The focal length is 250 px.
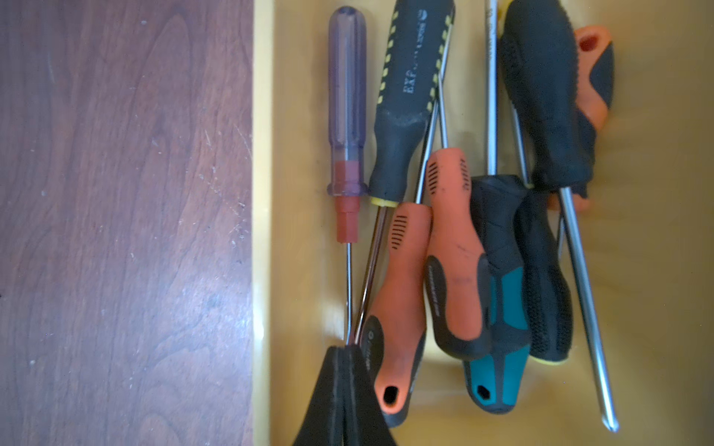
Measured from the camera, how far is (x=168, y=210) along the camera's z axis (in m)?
0.14

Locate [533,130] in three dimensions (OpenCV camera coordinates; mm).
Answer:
(85, -37, 112)

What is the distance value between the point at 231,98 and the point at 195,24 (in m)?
0.04

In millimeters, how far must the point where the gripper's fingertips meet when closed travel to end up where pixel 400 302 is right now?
34

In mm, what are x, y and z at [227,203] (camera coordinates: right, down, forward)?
(-65, -8, 137)

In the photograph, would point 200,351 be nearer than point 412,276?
No

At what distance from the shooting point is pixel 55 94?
5.08 inches

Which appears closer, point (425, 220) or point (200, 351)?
point (425, 220)

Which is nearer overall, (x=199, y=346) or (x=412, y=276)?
(x=412, y=276)

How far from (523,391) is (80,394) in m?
0.25

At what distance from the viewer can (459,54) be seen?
0.13 m

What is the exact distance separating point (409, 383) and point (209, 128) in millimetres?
152

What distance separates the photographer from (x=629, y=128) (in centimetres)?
11.3

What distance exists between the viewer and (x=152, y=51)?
130 mm

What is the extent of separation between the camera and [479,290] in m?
0.10

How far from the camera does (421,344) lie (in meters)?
0.11

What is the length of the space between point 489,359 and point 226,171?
0.509 ft

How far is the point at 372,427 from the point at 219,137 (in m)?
0.14

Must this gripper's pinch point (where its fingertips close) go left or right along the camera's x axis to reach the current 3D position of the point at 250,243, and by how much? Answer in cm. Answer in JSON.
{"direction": "left", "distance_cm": 5.3}

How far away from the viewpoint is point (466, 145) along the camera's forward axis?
0.13 meters

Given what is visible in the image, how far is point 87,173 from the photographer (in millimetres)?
133

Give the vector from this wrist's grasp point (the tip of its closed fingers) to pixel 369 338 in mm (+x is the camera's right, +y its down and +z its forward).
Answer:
(10, 2, 22)

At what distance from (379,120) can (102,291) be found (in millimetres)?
172

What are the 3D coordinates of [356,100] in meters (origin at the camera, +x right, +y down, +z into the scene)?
(0.005, -0.051, 0.115)

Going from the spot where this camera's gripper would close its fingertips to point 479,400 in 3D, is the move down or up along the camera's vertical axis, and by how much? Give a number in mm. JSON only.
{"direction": "down", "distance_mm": 29}
